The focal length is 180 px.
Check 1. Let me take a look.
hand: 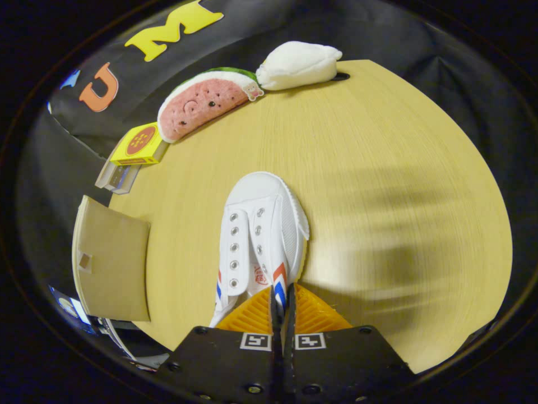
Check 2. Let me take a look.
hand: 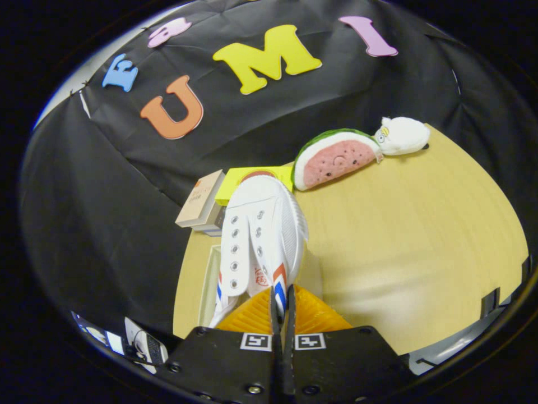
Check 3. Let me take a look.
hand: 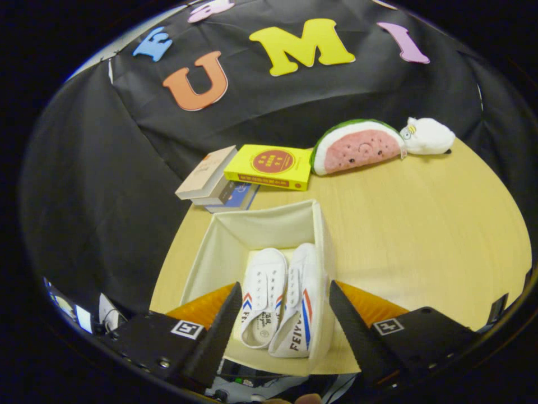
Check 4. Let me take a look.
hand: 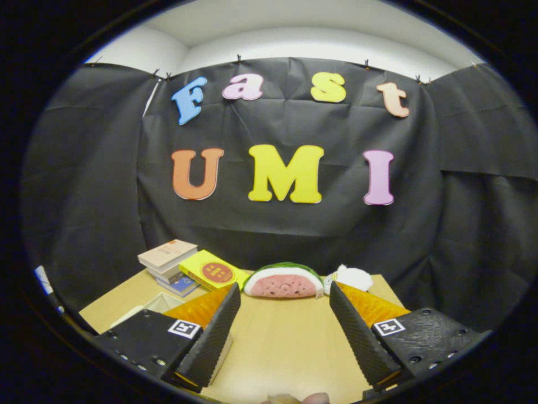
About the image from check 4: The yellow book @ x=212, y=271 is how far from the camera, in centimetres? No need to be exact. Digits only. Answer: 63
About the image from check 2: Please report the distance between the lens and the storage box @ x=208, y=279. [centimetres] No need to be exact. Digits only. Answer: 31
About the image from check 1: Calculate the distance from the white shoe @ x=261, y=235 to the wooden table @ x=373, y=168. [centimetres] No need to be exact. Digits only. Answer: 14
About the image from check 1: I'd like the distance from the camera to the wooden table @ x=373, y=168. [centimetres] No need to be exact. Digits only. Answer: 17
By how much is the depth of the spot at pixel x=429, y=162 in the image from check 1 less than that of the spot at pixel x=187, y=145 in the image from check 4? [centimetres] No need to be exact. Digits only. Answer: 80
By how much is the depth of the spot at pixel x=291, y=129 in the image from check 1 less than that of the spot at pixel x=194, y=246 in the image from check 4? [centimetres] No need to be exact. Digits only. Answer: 51
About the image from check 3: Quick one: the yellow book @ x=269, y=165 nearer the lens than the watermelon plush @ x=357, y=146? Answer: nope
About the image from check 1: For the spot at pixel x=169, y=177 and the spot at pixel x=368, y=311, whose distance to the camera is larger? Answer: spot at pixel x=169, y=177
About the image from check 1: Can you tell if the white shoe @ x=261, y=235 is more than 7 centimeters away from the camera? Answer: yep
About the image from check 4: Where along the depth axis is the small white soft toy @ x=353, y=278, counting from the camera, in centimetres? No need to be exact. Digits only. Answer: 53
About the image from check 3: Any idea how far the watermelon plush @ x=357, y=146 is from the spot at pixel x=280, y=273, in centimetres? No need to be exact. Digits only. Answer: 40
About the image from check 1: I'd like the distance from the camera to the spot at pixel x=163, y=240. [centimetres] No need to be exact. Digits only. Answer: 28
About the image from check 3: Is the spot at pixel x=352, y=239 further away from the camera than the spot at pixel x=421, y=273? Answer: yep
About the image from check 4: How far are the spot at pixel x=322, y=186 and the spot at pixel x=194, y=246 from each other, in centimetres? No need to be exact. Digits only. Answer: 68
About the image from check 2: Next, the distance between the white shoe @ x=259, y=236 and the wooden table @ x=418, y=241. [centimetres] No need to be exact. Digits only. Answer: 35
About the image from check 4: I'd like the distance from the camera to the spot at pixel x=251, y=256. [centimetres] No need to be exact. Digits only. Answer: 90
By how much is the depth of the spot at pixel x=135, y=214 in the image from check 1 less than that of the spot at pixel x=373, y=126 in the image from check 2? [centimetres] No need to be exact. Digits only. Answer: 24
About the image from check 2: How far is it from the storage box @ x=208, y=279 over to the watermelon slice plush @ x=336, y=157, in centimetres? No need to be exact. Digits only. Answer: 47
